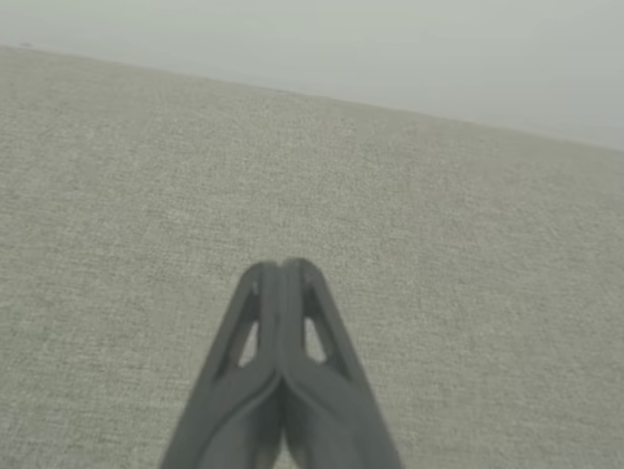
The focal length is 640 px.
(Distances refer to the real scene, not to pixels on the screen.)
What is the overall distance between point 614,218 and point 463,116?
30.5cm

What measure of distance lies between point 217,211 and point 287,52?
0.36 m

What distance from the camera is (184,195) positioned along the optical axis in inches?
12.65

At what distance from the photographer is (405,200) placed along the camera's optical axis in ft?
1.16

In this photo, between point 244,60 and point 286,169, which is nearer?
point 286,169

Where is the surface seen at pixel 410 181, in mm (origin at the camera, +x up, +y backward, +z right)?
(32, -376, 58)

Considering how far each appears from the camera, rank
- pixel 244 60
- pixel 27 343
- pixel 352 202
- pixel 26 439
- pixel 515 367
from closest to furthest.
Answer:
pixel 26 439
pixel 27 343
pixel 515 367
pixel 352 202
pixel 244 60

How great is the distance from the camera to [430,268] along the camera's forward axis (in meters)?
0.30

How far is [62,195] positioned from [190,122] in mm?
112

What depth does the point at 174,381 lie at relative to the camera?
0.744 ft

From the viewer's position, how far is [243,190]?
335mm

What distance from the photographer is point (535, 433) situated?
239 millimetres

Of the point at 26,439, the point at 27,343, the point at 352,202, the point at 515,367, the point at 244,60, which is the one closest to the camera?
the point at 26,439

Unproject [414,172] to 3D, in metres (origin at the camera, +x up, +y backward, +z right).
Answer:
(0.038, -0.387, 0.062)

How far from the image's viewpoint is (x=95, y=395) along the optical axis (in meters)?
0.22

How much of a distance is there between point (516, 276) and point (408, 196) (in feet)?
0.25

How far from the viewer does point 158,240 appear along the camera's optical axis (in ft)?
0.94

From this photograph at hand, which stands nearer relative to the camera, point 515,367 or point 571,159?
point 515,367

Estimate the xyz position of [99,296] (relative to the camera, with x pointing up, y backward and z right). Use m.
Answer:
(-0.025, -0.253, -0.084)

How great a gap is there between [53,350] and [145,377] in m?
0.04

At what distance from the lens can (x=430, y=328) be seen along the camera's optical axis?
27.2 centimetres

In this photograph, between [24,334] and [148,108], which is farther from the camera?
[148,108]

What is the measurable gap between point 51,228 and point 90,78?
18.8cm
